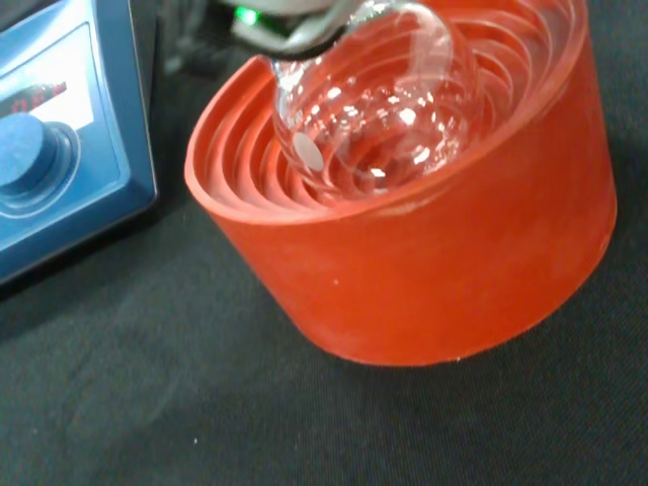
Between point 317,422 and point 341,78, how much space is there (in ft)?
0.259

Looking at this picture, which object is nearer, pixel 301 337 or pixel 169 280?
pixel 301 337

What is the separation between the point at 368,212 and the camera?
108mm

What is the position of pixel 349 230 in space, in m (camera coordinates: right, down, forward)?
(0.004, -0.002, 0.111)

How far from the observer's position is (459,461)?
0.123 meters

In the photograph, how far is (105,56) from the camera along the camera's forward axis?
9.85 inches

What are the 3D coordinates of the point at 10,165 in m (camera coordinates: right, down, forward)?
(-0.110, -0.027, 0.218)

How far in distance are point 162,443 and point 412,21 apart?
118 millimetres

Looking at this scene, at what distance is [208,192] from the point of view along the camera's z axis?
139mm

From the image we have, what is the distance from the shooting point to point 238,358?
0.167 meters

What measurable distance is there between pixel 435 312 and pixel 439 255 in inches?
0.64

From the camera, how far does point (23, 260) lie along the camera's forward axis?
229 millimetres

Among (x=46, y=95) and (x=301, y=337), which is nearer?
(x=301, y=337)

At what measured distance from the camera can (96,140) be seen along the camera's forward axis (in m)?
0.227

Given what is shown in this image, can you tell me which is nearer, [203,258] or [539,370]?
[539,370]

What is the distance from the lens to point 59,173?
22.4 cm

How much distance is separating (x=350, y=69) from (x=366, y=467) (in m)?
0.087
